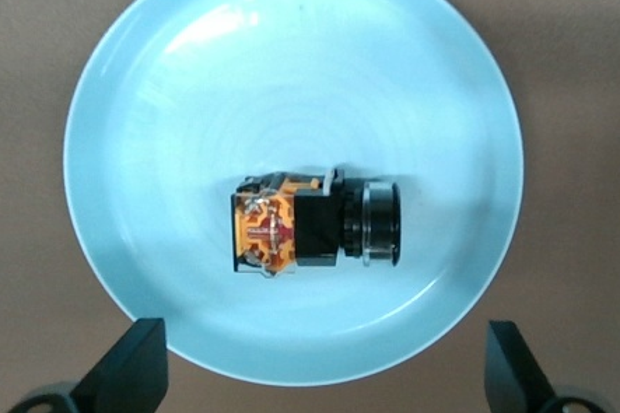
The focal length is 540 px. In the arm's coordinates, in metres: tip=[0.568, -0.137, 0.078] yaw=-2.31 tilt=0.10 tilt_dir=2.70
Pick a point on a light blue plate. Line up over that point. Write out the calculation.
Light blue plate: pixel (273, 58)
Where the gripper would land: (330, 271)
Offset right in the picture ≈ -0.022 m
Offset up in the picture ≈ 0.086 m
Picture right, in the arm's axes = (cos(yaw), sin(yaw)) = (cos(-2.31), sin(-2.31)) = (-0.674, -0.739)
Picture up, in the arm's axes = (-sin(yaw), cos(yaw)) = (0.739, -0.674)
Move = offset right × picture right + offset up × picture up = -0.022 × (-0.674, -0.739) + 0.086 × (0.739, -0.674) = (0.078, -0.042) m
Goal = tip + move = (0.568, -0.137) + (0.078, -0.042) = (0.646, -0.179) m
Distance to move = √(0.078² + (-0.042)²) = 0.089 m
Lined up to begin with (within 0.02 m)? 0.089 ≥ 0.02, so no
